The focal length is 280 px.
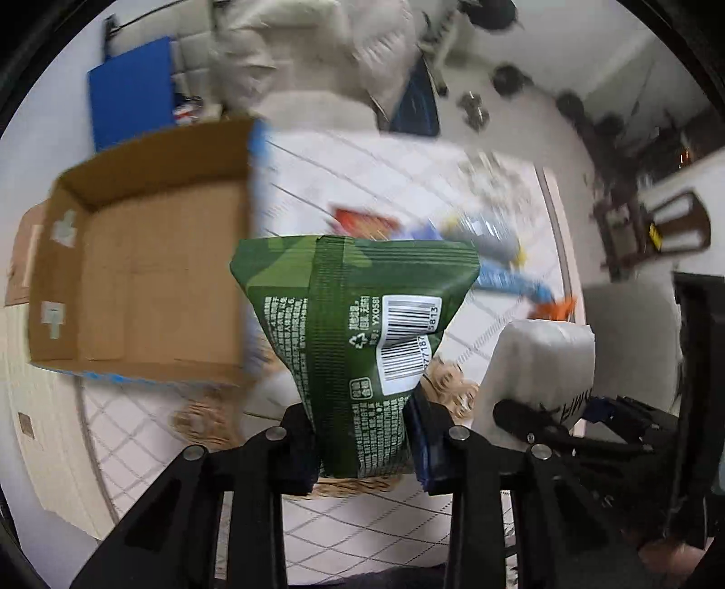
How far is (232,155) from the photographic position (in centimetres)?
25.6

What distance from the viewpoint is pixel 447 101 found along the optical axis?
126.0cm

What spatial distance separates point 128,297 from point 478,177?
1.695 ft

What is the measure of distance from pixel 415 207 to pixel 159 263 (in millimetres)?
331

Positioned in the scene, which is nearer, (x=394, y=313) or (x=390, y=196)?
(x=394, y=313)

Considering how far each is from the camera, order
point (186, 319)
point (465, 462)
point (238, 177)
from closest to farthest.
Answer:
point (465, 462)
point (186, 319)
point (238, 177)

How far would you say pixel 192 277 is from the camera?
0.899 feet

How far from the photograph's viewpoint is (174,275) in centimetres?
27.0

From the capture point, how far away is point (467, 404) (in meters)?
0.319

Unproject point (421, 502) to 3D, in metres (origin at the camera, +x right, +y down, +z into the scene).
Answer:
(0.073, 0.255, 0.294)

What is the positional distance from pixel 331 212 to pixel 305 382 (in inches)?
11.00

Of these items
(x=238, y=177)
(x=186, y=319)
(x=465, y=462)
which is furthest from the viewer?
(x=238, y=177)

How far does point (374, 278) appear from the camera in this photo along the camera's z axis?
7.4 cm

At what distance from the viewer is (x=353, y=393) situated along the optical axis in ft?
0.256

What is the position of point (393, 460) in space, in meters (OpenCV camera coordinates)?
(0.010, 0.057, 0.092)

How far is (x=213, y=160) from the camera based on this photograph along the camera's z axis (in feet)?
0.837

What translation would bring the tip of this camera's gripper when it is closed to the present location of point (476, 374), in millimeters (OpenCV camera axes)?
(140, 50, 195)

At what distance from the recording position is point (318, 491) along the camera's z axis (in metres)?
0.274

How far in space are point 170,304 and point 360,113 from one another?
73.9cm

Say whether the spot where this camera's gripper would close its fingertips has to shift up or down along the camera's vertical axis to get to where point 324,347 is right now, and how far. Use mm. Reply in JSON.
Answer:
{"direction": "up", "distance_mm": 24}

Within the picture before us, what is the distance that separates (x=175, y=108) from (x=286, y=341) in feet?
3.128

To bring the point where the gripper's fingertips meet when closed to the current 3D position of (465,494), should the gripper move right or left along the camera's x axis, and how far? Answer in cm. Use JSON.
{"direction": "right", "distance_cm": 2.4}

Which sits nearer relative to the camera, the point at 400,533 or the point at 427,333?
the point at 427,333

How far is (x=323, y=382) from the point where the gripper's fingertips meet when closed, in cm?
5.8

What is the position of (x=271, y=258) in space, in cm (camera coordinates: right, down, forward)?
(-2.7, -1.4, 7.7)

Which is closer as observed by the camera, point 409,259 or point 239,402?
point 409,259

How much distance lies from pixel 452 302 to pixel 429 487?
53mm
